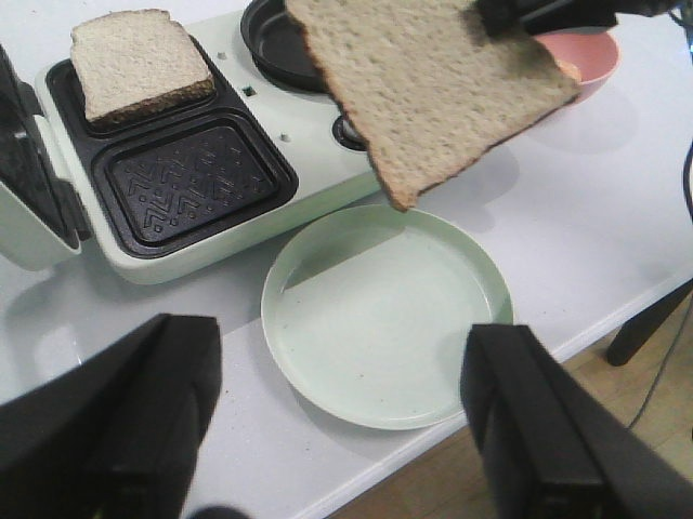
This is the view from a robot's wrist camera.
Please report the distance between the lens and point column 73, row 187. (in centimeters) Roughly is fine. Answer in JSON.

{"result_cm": 39}

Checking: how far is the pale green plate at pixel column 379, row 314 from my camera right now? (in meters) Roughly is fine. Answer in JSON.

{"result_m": 0.40}

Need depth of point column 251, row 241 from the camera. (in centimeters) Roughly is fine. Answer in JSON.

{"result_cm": 40}

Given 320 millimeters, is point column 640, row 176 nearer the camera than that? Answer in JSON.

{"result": false}

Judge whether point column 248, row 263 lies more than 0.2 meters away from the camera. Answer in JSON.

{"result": true}

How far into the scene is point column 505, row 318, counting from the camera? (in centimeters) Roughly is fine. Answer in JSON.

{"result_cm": 39}

